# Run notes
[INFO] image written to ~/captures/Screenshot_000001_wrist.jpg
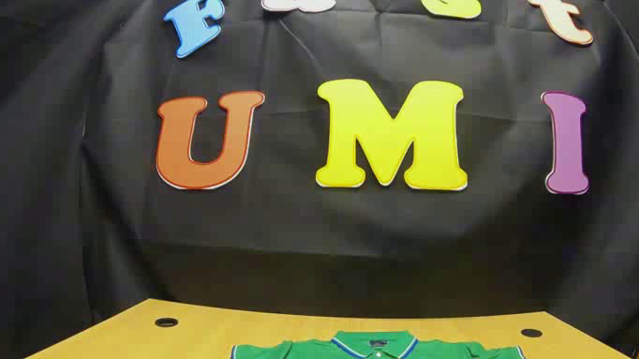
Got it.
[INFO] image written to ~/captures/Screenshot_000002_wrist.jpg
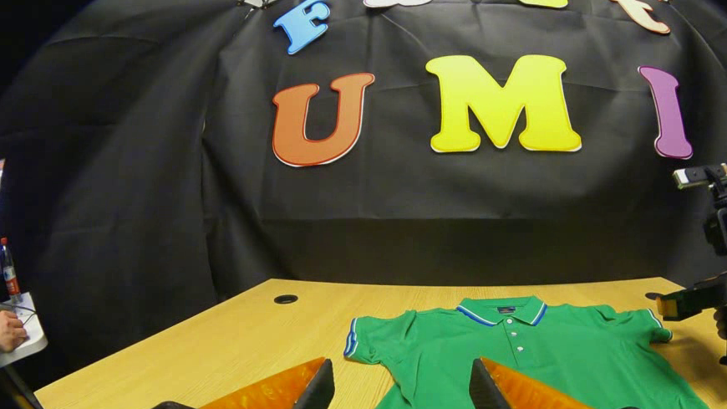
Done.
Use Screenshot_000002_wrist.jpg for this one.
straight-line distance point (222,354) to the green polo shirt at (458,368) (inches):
12
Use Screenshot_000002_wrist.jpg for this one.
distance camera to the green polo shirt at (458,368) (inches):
9
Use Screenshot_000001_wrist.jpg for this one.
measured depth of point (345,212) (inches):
25
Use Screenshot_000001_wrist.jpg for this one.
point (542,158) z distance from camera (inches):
24
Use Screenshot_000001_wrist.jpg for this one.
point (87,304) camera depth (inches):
24
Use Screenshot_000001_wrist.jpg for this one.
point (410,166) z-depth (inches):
25
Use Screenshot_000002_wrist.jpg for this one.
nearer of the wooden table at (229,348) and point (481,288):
wooden table at (229,348)
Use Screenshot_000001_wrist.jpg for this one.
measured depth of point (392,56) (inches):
27
